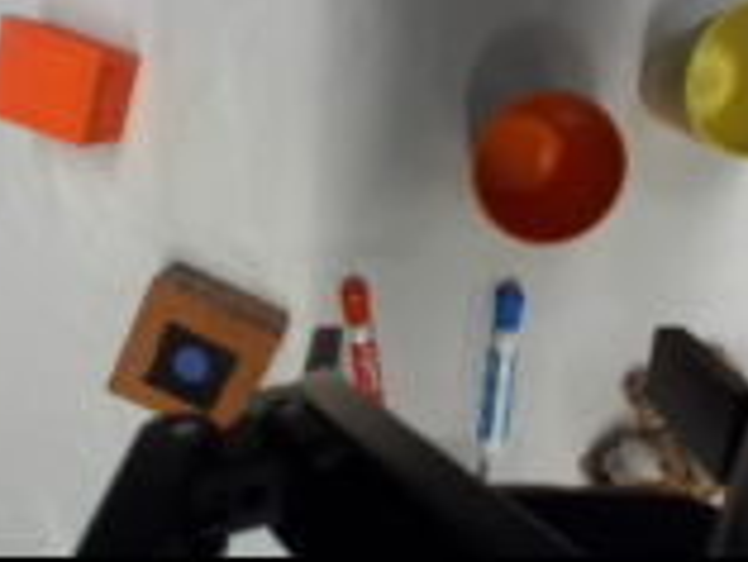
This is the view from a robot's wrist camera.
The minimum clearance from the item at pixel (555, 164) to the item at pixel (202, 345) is 14.4 cm.
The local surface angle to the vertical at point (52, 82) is 90°.
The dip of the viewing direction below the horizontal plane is 73°.
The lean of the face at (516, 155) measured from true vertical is 89°.
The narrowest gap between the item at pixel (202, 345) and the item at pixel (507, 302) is 13.6 cm.
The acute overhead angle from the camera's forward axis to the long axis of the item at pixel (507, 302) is 1°.
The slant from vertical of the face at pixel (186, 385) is 89°.
